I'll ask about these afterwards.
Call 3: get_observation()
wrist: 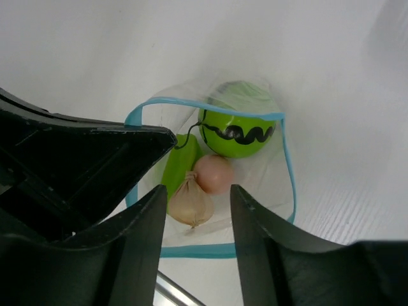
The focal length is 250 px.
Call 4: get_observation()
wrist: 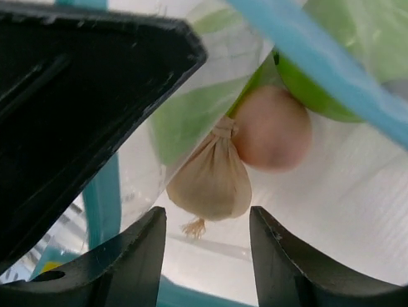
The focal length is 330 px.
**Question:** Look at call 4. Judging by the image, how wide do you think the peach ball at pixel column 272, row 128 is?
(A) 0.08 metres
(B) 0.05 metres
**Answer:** B

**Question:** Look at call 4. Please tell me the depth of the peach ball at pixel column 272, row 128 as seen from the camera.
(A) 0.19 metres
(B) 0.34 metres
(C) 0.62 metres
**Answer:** A

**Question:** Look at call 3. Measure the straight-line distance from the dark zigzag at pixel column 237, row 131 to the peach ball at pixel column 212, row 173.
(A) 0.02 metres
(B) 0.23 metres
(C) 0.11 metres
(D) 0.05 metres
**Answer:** D

